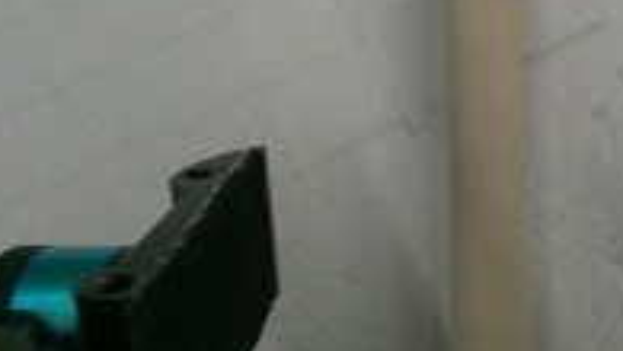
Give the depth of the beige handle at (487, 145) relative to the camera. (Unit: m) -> Looks like 0.132 m.
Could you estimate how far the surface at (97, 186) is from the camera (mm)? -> Roughly 147 mm.
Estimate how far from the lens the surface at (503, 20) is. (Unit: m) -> The depth is 0.139 m.
